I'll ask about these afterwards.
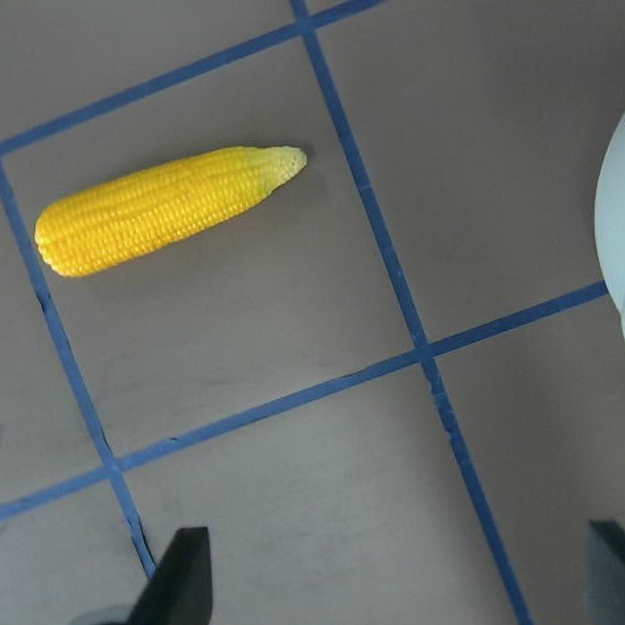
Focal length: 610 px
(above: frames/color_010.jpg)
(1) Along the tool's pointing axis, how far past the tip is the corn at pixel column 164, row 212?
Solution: 23.8 cm.
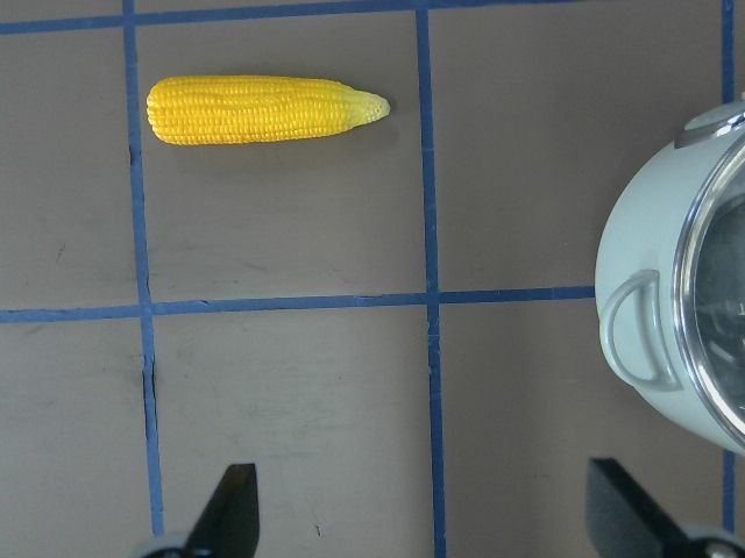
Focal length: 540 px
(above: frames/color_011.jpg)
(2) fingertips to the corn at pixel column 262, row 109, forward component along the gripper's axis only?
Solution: 25.5 cm.
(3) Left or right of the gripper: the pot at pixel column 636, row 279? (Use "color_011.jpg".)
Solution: Right.
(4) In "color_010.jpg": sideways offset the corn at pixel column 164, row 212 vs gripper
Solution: Left 12.6 cm.
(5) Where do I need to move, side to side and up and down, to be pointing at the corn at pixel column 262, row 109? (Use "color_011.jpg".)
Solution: Left 9.6 cm / up 15.8 cm.
